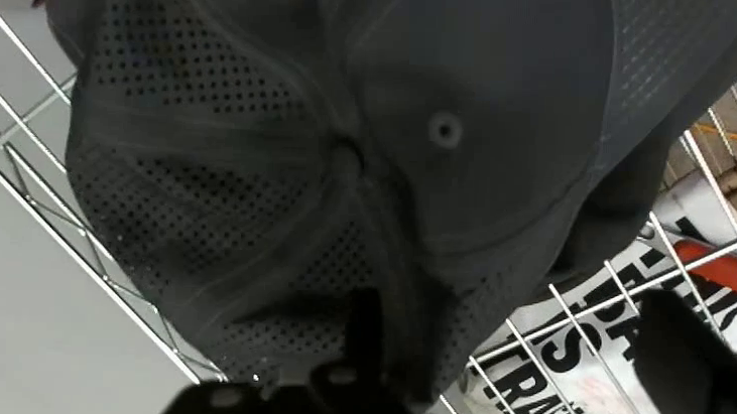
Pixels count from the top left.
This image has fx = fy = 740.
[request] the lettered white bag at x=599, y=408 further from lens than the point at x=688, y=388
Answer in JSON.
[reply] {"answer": true}
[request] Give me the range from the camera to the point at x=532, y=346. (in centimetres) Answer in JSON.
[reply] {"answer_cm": 66.2}
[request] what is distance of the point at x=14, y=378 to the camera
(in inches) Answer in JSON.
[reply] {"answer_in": 26.4}
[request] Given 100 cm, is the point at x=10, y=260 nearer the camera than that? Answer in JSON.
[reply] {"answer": true}
